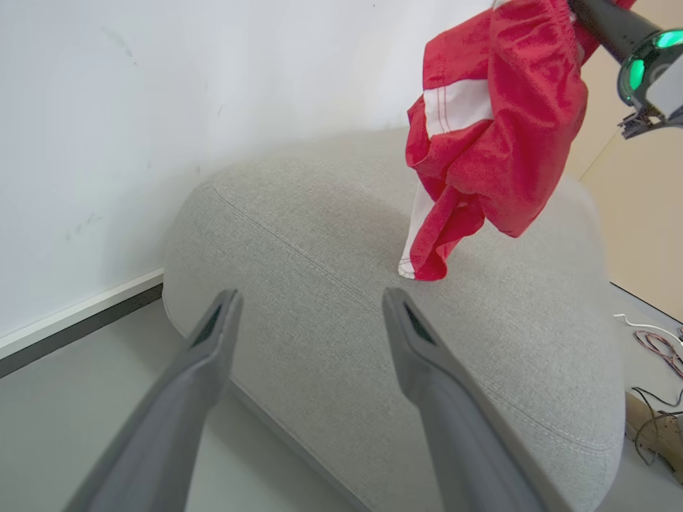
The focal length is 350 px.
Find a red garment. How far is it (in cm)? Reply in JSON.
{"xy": [488, 164], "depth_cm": 24.5}
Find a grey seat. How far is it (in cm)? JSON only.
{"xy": [289, 233], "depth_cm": 38.1}
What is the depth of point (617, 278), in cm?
134.3
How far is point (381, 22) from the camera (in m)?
0.752
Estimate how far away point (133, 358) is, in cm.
57.5
